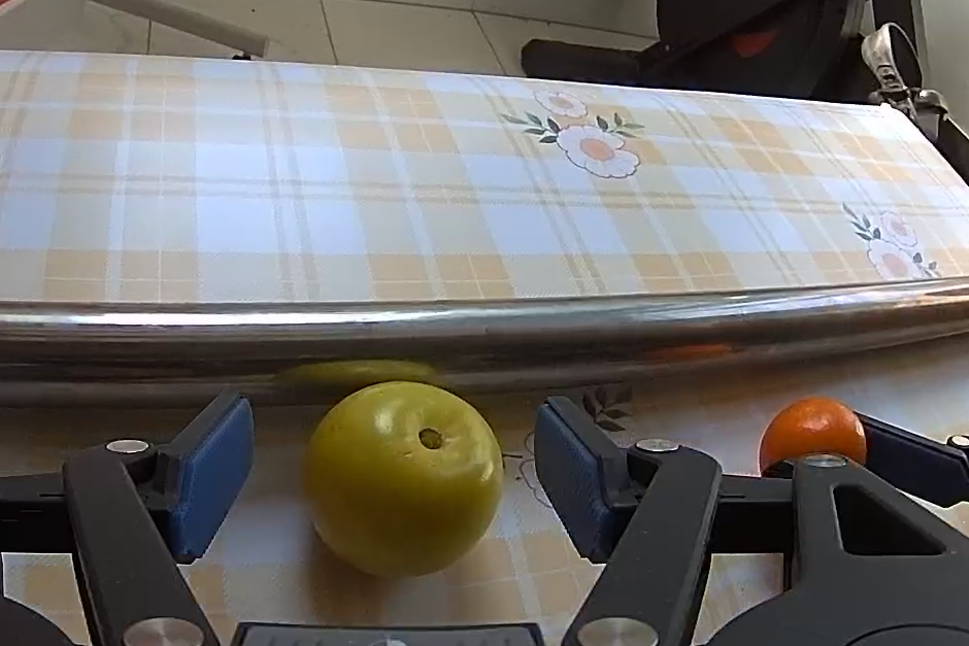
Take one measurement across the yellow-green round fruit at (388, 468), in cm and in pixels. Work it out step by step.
Actual span ~ 4.5 cm
Edge pixels: (301, 475), (502, 461)
Span in pixels = sqrt((502 - 301)**2 + (475 - 461)**2) = 201 px
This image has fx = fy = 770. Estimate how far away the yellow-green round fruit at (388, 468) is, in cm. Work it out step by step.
Distance from the camera = focal length * actual span / span in pixels = 770 * 4.5 / 201 = 17.2 cm
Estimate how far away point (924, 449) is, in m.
0.19
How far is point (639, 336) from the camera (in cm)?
22.5
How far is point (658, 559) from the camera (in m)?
0.07
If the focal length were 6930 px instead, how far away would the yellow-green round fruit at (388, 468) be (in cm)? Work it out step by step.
Distance from the camera = focal length * actual span / span in pixels = 6930 * 4.5 / 201 = 155.1 cm
